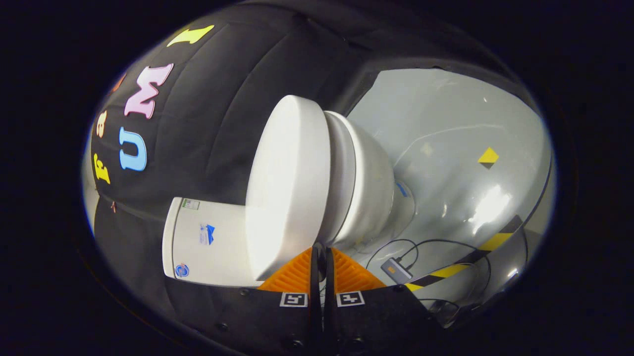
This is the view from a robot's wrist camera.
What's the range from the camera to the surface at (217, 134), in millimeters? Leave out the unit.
734
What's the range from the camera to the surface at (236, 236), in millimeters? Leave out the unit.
460
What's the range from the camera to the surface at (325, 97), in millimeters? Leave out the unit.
918
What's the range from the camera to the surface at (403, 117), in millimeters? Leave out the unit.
625
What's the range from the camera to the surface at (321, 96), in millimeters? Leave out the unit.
898
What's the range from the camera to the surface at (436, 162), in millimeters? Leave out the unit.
452
